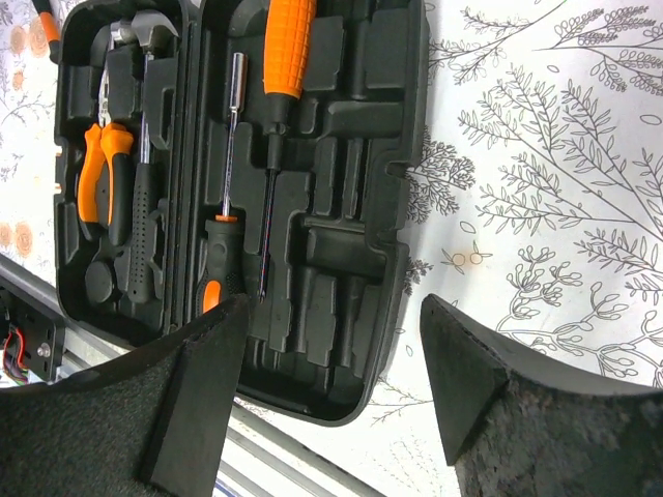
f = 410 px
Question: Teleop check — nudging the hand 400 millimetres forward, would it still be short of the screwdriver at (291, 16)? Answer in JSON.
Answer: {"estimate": false}

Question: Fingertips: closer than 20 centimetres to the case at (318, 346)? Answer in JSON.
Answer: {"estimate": true}

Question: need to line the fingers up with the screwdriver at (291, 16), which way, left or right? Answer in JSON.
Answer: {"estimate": "left"}

